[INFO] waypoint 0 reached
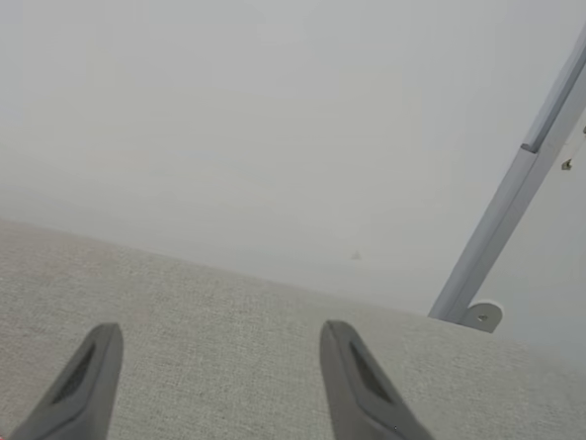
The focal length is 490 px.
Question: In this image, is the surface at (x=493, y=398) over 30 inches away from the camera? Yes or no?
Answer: No.

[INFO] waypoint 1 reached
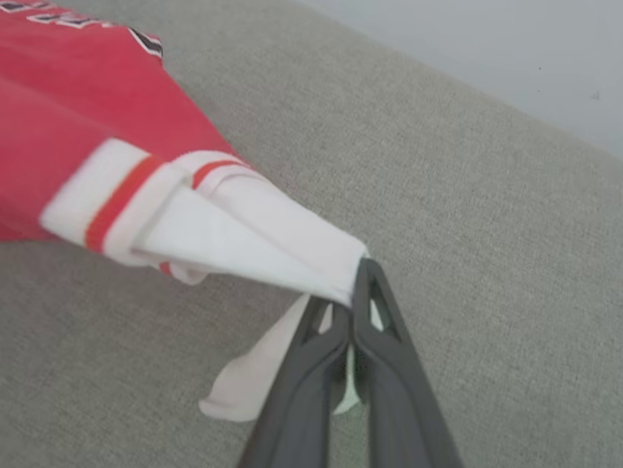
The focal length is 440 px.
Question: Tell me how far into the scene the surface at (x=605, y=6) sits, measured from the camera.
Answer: 15.0 inches.

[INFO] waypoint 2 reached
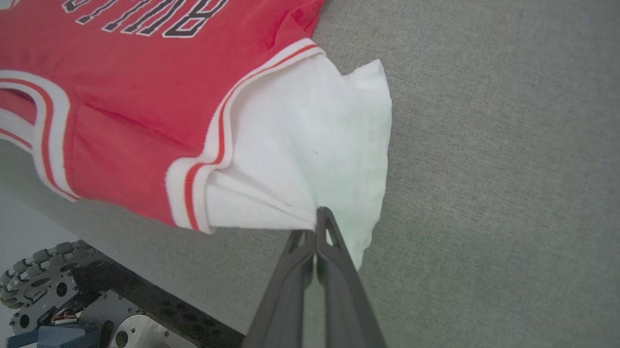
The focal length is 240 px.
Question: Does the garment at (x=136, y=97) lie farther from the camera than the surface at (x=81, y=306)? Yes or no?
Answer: No.

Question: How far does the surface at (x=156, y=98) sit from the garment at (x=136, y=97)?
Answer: 0.5 inches.

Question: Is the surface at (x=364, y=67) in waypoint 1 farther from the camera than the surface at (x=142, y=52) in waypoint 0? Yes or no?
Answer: No.

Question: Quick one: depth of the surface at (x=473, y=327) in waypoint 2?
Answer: 5.7 inches.

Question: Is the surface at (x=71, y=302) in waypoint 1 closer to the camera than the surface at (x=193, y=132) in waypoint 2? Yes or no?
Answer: No.

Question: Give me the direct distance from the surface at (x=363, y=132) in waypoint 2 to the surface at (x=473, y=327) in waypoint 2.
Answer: 5.4 inches.

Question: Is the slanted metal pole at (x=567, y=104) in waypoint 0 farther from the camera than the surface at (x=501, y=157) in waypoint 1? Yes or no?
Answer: Yes.

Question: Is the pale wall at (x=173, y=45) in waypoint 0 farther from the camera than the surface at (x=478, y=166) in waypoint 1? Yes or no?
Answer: Yes.

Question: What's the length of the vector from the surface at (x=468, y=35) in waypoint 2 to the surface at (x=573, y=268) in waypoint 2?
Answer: 6.6 inches.

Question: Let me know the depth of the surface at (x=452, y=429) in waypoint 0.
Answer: 11.9 inches.

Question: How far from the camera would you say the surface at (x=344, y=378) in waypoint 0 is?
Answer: 3.5 inches.

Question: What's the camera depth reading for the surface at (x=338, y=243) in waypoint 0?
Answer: 21.8 inches.

